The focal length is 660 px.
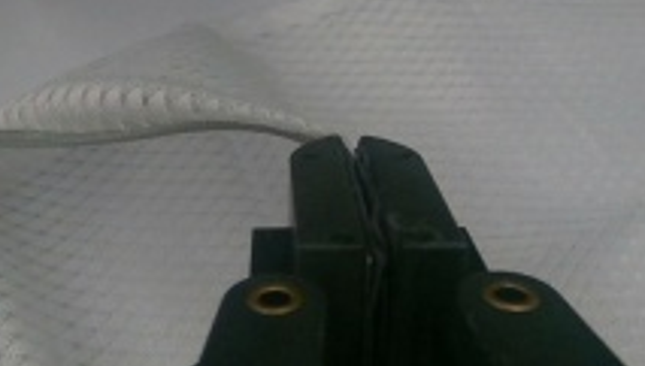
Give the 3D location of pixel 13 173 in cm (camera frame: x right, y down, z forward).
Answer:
(-10.6, -0.3, 22.1)

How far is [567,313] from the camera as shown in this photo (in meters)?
0.071

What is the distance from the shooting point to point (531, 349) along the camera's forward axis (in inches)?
2.57

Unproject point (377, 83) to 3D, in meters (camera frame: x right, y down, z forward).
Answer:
(0.021, -0.039, 0.257)

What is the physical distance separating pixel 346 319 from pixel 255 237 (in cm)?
1.9

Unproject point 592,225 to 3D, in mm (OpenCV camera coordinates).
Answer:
(91, 14, 228)

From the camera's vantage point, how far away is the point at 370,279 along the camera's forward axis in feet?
0.272

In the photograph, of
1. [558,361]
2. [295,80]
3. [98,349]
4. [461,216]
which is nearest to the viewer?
[558,361]

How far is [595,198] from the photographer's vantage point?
23.4 cm

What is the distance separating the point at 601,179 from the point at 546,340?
0.188 meters

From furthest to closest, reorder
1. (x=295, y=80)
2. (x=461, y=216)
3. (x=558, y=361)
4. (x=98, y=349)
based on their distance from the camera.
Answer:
(x=295, y=80) → (x=461, y=216) → (x=98, y=349) → (x=558, y=361)

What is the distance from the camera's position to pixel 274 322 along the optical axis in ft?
0.228

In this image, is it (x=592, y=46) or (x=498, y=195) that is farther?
(x=592, y=46)

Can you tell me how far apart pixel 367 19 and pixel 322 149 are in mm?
172

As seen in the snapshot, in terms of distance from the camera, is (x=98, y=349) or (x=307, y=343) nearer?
(x=307, y=343)

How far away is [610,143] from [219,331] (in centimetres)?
21.4

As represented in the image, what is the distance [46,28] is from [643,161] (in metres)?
0.239

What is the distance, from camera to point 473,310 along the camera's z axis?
0.234 feet

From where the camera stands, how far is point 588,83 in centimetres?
26.0

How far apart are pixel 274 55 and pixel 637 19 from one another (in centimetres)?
15.4

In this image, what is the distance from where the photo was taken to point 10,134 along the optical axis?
0.583 feet

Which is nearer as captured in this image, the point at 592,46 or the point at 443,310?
the point at 443,310

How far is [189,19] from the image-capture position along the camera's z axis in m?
0.272
